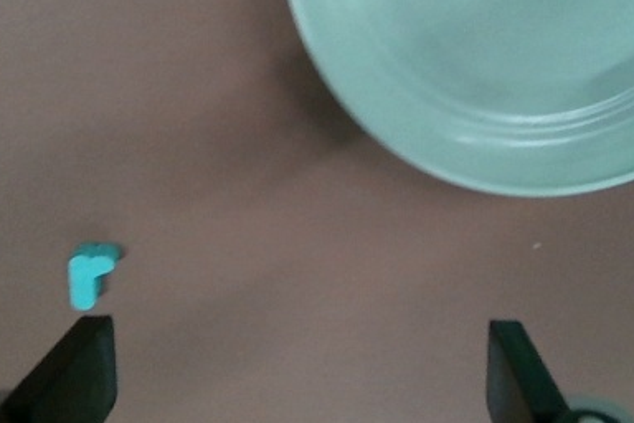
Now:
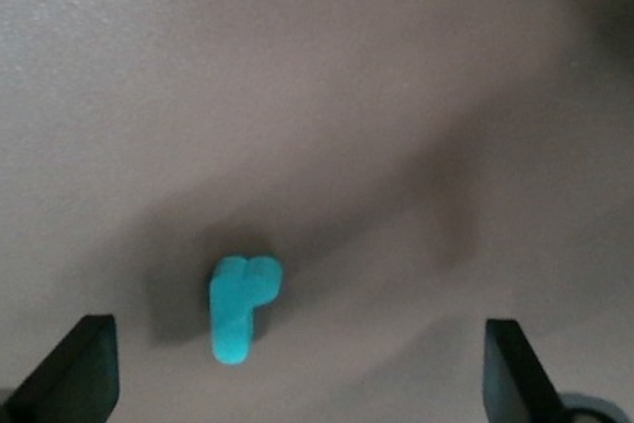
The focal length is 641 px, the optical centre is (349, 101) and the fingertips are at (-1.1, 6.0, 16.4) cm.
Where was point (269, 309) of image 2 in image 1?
[109, 276]
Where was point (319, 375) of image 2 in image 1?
[144, 314]
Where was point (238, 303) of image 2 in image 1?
[87, 273]
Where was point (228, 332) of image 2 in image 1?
[81, 291]
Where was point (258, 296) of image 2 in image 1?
[101, 269]
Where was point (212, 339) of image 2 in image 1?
[70, 294]
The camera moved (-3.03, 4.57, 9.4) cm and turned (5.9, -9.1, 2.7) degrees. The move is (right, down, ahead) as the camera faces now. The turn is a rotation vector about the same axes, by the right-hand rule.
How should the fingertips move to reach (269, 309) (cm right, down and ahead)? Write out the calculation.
Match in image 1: (109, 276)
Lens distortion: small
With the camera's turn undone = (109, 276) rotated by (-5.9, 9.1, -2.7) degrees = (223, 348)
Parallax in x = 223 - 269 = -46 px
Pixels from centre = 223 - 349 = -126 px
Depth = (focal length * move right - pixels from centre * move ahead) / parallax = (641 * (-3.03) - (-126) * 9.4) / (-46) = (-1942.23 - (-1184.4)) / (-46) = -757.83 / (-46) = 16.5 cm
Right of the camera = (x - centre x) * depth / focal length = (269 - 349) * 16.5 / 641 = -2.1 cm
Down from the camera = (y - centre y) * depth / focal length = (309 - 101) * 16.5 / 641 = 5.4 cm
Offset = (right, down, depth) - fingertips = (-2.1, 5.4, 16.5) - (-1.1, 6.0, 16.4) = (-1.0, -0.6, 0.1) cm
Between the fingers? yes
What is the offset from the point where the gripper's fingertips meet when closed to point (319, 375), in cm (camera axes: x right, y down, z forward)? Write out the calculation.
Match in image 1: (144, 314)
Lens distortion: small
With the camera's turn undone = (144, 314) rotated by (-5.9, 9.1, -2.7) degrees = (257, 388)
Parallax in x = 257 - 319 = -62 px
Pixels from centre = 257 - 349 = -92 px
Depth = (focal length * move right - pixels from centre * move ahead) / parallax = (641 * (-3.03) - (-92) * 9.4) / (-62) = (-1942.23 - (-864.8)) / (-62) = -1077.43 / (-62) = 17.4 cm
Right of the camera = (x - centre x) * depth / focal length = (319 - 349) * 17.4 / 641 = -0.8 cm
Down from the camera = (y - centre y) * depth / focal length = (375 - 101) * 17.4 / 641 = 7.4 cm
Offset = (right, down, depth) - fingertips = (-0.8, 7.4, 17.4) - (-1.1, 6.0, 16.4) = (0.3, 1.4, 1.0) cm
Between the fingers? maybe
